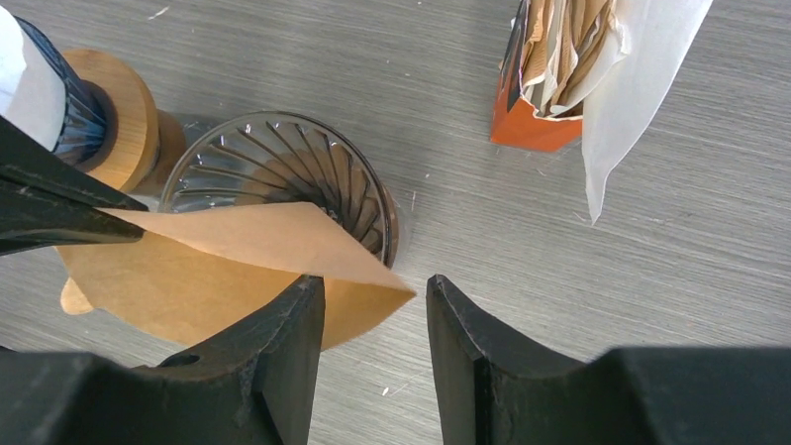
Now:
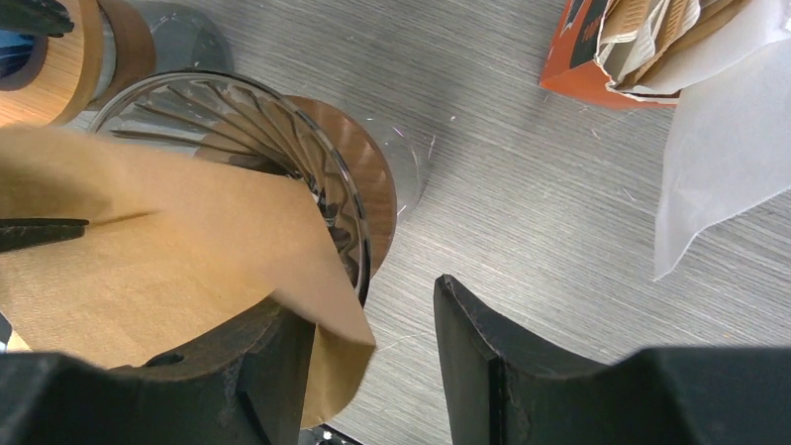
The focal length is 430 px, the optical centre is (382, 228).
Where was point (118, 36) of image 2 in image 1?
[161, 132]
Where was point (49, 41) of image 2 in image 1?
[118, 132]
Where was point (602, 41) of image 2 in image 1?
[524, 85]
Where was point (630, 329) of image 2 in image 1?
[609, 333]
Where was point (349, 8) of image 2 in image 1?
[335, 103]
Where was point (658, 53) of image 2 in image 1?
[560, 84]
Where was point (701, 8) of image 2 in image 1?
[578, 55]
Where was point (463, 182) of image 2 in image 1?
[444, 226]
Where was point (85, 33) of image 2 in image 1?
[147, 123]
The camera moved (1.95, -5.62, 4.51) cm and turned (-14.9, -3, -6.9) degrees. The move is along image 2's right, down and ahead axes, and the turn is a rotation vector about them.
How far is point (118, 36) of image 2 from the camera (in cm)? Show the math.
Same point in image 1: (161, 132)
Lens distortion: small
Without the rotation = (161, 132) rotated by (14.9, 3, 6.9) degrees = (188, -19)
Shift in x = 188 - 118 = 70 px
Pixels from centre = 188 - 382 = -194 px
Depth = (focal length * move right - pixels from centre * move ahead) / shift = (430 * 1.95 - (-194) * 4.51) / 70 = (838.5 - (-874.94)) / 70 = 1713.44 / 70 = 24.5 cm
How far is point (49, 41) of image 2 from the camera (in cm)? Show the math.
Same point in image 1: (118, 132)
Lens distortion: small
Without the rotation = (118, 132) rotated by (14.9, 3, 6.9) degrees = (143, -24)
Shift in x = 143 - 49 = 94 px
Pixels from centre = 143 - 382 = -239 px
Depth = (focal length * move right - pixels from centre * move ahead) / shift = (430 * 1.95 - (-239) * 4.51) / 94 = (838.5 - (-1077.89)) / 94 = 1916.39 / 94 = 20.4 cm
